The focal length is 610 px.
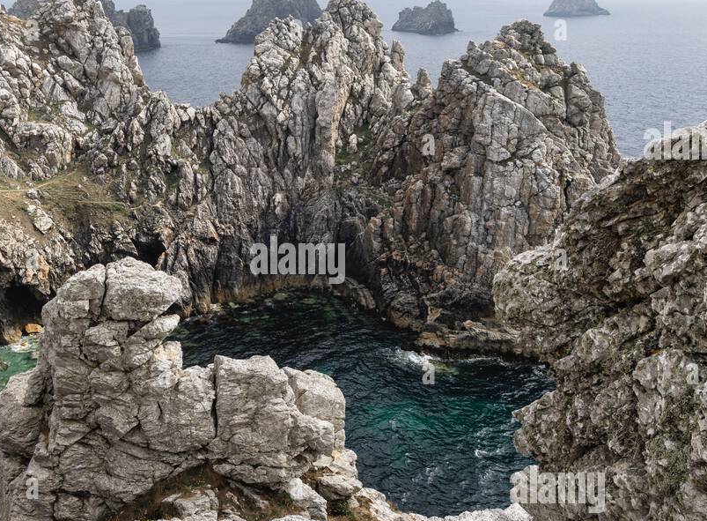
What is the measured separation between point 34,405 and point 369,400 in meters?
36.1

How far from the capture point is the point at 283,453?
91.7ft

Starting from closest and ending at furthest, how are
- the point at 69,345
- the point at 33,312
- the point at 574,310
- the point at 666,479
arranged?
the point at 666,479 < the point at 574,310 < the point at 69,345 < the point at 33,312

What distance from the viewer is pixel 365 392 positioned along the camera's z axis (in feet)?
198

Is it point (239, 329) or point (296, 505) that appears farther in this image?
point (239, 329)

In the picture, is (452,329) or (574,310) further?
(452,329)

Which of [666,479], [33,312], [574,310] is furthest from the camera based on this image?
[33,312]

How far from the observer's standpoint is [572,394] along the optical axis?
14.9m

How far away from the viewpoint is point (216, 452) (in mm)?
27812

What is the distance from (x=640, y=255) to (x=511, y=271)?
3159 millimetres

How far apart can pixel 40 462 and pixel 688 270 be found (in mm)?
27287

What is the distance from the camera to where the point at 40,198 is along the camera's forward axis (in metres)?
75.0

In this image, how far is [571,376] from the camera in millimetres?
14887

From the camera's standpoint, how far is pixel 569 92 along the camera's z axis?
84.2m

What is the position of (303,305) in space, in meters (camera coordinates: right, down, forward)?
(-6.69, 5.98, 79.37)

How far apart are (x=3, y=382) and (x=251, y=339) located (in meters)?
26.2

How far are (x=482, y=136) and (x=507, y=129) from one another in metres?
2.96

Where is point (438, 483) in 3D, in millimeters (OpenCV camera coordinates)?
(6623, 17685, 47905)

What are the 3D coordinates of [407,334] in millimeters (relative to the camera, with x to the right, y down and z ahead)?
(6287, 8969, 73335)

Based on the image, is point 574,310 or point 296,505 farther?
point 296,505

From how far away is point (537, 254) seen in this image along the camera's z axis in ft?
52.9

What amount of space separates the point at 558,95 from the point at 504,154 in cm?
1284

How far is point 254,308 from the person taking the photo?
78378 millimetres
